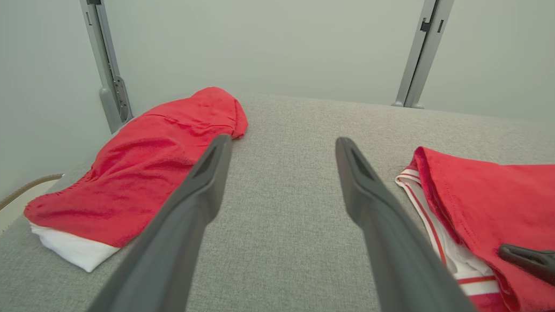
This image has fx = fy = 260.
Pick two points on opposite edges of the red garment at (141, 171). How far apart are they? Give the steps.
Real span ≈ 24.3 cm
Edges: (67, 232), (233, 97)
Apparent span = √((233 − 67)² + (232 − 97)²) = 214 px
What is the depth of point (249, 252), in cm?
22.8
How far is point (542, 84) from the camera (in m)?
0.79
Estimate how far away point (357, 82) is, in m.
0.85
